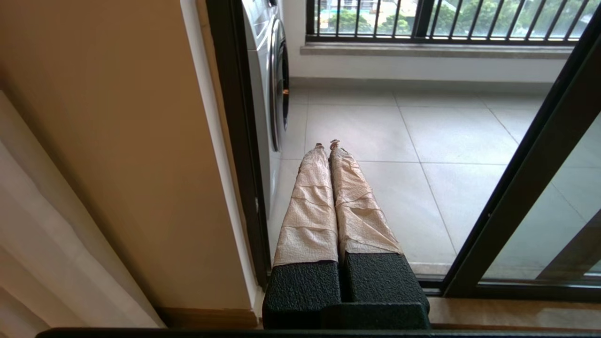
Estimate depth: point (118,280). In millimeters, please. It's about 669mm away.
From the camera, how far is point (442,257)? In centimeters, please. 120.9cm from the camera.
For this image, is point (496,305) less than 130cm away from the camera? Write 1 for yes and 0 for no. 1
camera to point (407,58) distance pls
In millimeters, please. Looks like 2050mm.
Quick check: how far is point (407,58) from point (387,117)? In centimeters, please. Around 43.6cm, point to point.
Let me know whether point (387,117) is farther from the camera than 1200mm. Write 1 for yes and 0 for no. 1
